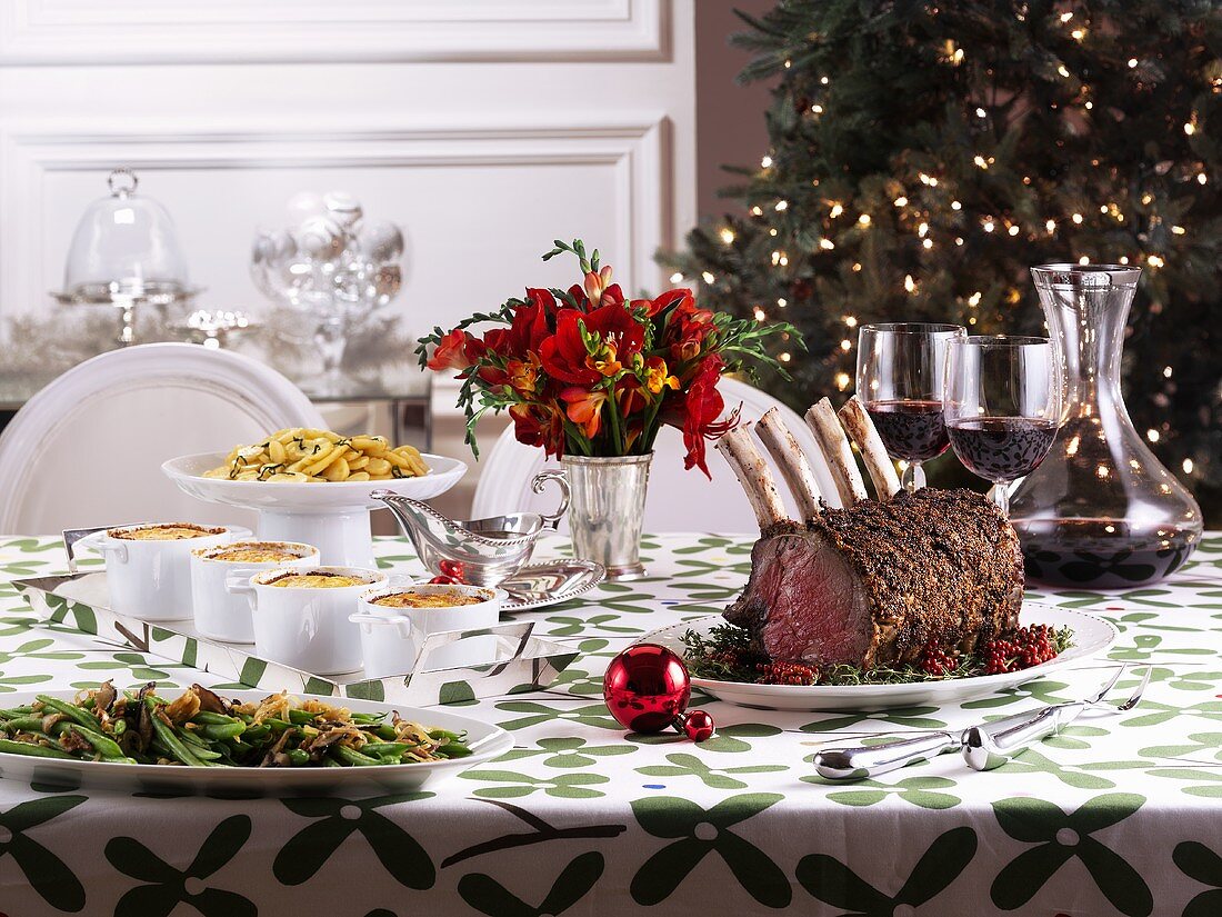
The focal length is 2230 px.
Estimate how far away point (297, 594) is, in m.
1.544
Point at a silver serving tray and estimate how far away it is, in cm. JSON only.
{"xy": [267, 675], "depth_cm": 150.7}
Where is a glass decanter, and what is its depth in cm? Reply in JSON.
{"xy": [1098, 452], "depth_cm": 184.4}
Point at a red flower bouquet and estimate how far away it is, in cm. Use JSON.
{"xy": [600, 365], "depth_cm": 179.8}
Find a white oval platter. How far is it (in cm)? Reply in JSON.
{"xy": [897, 694], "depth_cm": 145.1}
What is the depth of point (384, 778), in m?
1.296
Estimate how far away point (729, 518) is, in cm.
239.4
